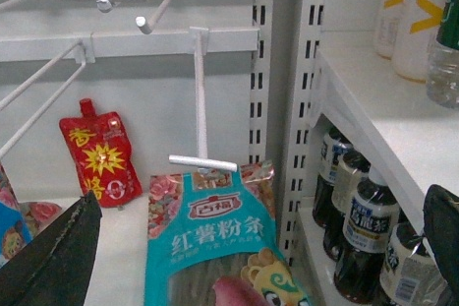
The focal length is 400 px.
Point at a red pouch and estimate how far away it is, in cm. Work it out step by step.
Location: (98, 143)
Edges: (74, 162), (129, 142)
Size in pixels = √((129 - 74)² + (162 - 142)²) = 59 px
True size ≈ 8.9 cm
Distance = focal length · true size / size in pixels = 400 · 8.9 / 59 = 60.3 cm
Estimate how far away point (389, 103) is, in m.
0.403
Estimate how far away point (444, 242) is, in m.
0.092
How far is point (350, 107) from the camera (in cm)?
42.4
